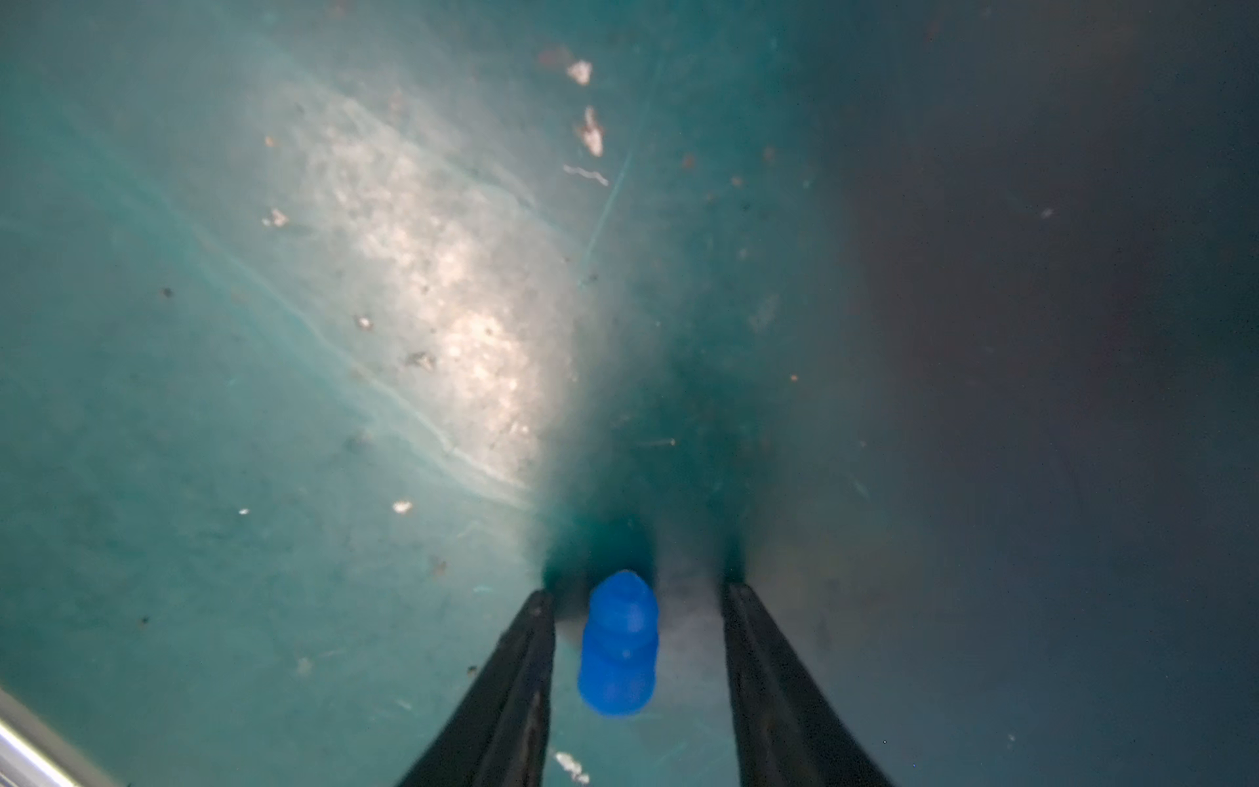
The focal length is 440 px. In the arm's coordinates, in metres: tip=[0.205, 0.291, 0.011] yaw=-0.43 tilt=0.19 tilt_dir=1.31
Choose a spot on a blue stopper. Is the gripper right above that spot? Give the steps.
Blue stopper: at (623, 632)
Going straight down, the gripper lands at: (632, 619)
Gap right in the image: about -0.002 m
Gap up in the image: about 0.006 m (measured in the arm's xy plane; from this camera angle, the point appears below the landing spot)
Image right, in the arm's axes = (cos(yaw), sin(yaw)) = (cos(-0.43), sin(-0.43)) = (0.909, -0.417)
Image up, in the arm's axes = (-sin(yaw), cos(yaw)) = (0.417, 0.909)
Move = gap right * image right + gap up * image up = -0.002 * (0.909, -0.417) + 0.006 * (0.417, 0.909) = (0.001, 0.006) m
New position = tip + move = (0.205, 0.291) + (0.001, 0.006) = (0.206, 0.297) m
Distance to move = sqrt(0.001^2 + 0.006^2) = 0.006 m
Lined up (within 0.02 m)? 0.006 < 0.02, so yes
